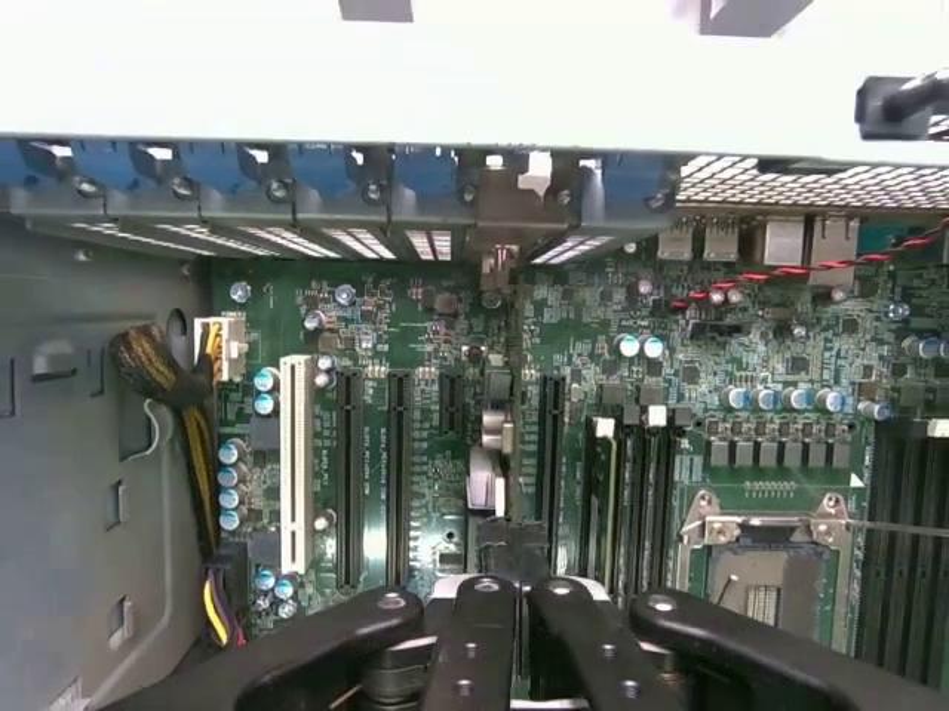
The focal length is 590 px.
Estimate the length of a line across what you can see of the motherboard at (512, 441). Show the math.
True size ≈ 30.2 cm
Edge pixels: (218, 421), (936, 471)
Size in pixels = sqrt((936 - 218)^2 + (471 - 421)^2) = 720 px
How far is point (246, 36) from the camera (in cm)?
8.0
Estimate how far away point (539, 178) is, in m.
0.126
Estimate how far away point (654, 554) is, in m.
0.245
